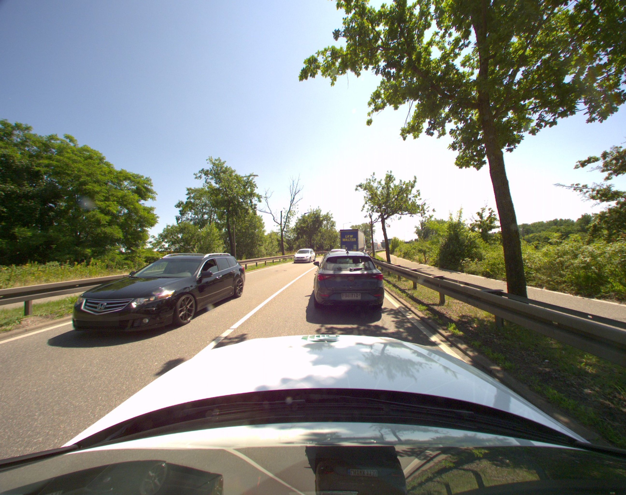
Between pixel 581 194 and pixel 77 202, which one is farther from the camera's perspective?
pixel 77 202

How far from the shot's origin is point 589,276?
5.87 meters

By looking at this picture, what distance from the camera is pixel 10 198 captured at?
1620cm

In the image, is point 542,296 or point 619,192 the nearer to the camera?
point 542,296

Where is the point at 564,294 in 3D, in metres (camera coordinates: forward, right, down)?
(5.97, 6.31, 1.23)

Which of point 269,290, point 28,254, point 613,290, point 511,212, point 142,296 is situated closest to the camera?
point 511,212

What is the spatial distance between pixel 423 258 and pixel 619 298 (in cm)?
1236

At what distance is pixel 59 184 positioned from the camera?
1777 cm

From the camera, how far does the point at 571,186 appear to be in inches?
446

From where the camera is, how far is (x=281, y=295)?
761 centimetres

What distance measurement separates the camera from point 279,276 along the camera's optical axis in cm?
1285

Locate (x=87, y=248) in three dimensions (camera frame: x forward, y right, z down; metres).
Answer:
(16.91, -16.60, 0.19)

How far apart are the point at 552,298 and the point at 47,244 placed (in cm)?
3063

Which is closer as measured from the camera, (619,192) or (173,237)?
(619,192)

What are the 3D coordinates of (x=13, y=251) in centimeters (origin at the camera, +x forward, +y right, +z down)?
(1584, -2058, 35)

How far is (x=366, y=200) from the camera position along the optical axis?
1463 centimetres

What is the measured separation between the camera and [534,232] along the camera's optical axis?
353 inches

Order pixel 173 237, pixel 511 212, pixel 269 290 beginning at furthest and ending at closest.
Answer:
pixel 173 237 > pixel 269 290 > pixel 511 212

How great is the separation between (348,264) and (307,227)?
33924 millimetres

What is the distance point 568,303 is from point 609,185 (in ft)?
32.6

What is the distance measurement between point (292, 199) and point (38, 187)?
21.4 meters

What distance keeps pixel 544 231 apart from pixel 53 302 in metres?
16.5

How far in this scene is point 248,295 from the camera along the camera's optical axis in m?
7.72
